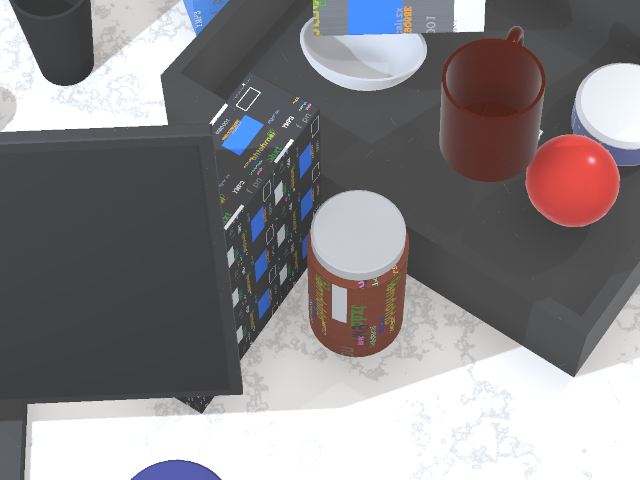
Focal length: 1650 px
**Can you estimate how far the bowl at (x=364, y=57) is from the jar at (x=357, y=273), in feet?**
It's about 0.9 feet.

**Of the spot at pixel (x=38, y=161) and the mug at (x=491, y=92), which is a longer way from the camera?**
The mug at (x=491, y=92) is the farther one.

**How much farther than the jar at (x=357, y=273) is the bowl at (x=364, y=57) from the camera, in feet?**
Estimated 0.7 feet.

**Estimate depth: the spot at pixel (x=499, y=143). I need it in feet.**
4.1 feet from the camera.

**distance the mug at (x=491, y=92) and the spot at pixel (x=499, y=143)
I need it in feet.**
They're about 0.3 feet apart.

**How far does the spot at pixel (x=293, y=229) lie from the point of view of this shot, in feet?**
4.1 feet.

